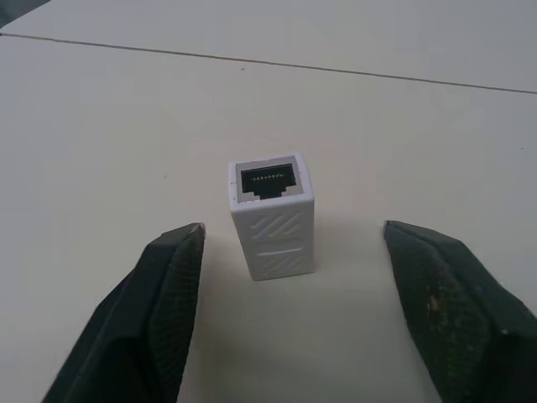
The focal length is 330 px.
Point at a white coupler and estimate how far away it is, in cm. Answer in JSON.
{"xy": [272, 216], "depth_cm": 8.0}
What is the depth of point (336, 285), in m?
0.097
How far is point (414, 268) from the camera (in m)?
0.084
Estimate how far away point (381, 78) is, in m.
0.163
